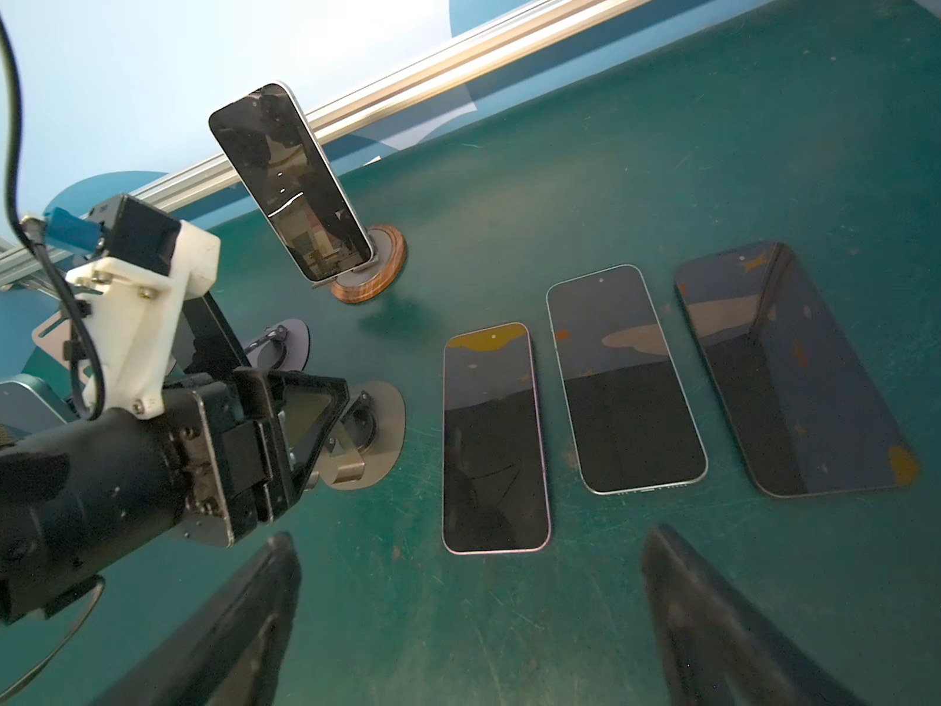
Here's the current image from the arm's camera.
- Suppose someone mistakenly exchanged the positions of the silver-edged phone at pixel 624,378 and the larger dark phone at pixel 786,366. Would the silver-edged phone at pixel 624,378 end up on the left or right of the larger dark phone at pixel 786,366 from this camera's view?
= right
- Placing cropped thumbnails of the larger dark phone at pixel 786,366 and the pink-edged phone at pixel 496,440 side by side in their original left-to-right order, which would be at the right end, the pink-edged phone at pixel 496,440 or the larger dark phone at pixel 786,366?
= the larger dark phone
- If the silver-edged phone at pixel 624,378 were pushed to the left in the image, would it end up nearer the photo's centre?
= yes
